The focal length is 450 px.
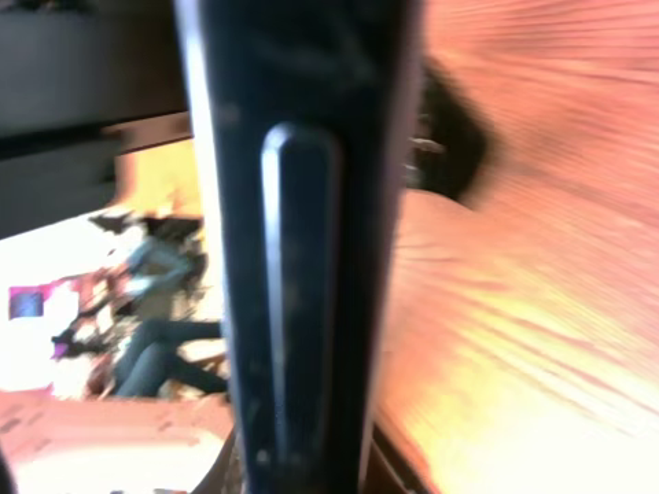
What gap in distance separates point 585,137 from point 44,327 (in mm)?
2997

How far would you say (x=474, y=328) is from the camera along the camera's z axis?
372 millimetres

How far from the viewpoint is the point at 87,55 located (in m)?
0.103

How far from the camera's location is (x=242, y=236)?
0.053 m

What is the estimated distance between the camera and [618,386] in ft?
0.913

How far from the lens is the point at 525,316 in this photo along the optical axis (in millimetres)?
333

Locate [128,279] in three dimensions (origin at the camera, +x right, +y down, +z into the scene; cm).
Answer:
(-147.8, 23.7, 321.5)

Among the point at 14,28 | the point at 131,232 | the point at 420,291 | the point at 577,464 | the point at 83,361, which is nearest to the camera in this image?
the point at 14,28

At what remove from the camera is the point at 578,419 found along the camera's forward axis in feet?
0.977

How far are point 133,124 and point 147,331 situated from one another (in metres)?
2.113

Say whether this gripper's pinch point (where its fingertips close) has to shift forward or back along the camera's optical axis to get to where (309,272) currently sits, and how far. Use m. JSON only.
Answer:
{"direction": "back", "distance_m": 0.040}

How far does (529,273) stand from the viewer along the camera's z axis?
0.331m

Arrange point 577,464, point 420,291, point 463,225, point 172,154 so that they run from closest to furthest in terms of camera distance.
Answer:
point 577,464
point 463,225
point 420,291
point 172,154

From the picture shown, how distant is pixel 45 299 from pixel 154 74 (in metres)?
3.047

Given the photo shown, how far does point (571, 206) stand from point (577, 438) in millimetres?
154

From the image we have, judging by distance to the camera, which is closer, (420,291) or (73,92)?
(73,92)

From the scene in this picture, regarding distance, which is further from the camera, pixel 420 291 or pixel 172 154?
pixel 172 154

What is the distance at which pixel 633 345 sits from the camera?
10.69 inches

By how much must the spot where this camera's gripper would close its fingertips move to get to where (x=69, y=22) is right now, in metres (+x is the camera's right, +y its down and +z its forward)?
(-0.056, -0.086, 0.004)

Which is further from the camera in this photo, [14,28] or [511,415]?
[511,415]

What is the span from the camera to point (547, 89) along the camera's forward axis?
322 millimetres

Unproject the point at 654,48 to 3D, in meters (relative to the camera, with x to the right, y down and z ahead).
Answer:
(0.191, -0.117, 0.266)

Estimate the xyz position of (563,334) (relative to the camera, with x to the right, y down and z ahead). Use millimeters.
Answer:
(160, 60, 308)

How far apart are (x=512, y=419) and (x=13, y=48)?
0.365m

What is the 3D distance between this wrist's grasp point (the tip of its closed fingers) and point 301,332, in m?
0.043

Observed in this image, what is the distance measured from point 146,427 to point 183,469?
43 millimetres

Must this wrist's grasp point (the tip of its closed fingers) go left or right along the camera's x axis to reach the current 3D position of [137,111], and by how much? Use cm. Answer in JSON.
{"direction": "left", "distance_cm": 4.8}
